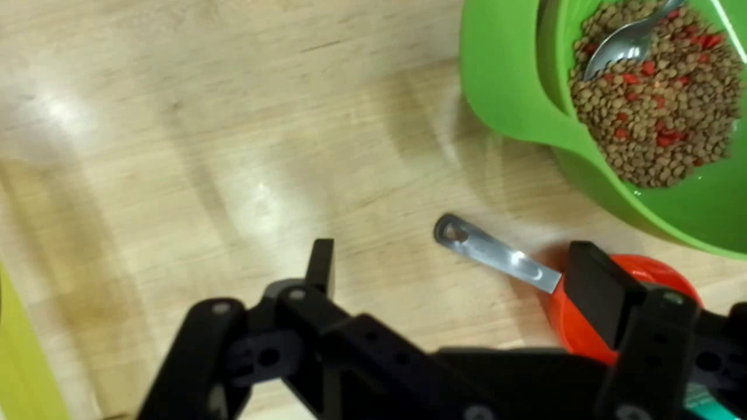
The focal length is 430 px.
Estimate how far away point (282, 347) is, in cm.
11.3
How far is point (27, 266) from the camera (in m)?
0.260
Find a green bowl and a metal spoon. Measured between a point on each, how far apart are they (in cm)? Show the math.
Green bowl: pixel (505, 76), depth ≈ 18.3 cm
Metal spoon: pixel (624, 46), depth ≈ 25.3 cm
Gap across the image ≈ 10.0 cm
Depth gap = 25.3 - 18.3 = 7.0 cm
Straight-line distance = sqrt(gap across the image^2 + depth gap^2) = sqrt(10.0^2 + 7.0^2) = 12.2 cm
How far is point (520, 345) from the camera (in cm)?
27.3
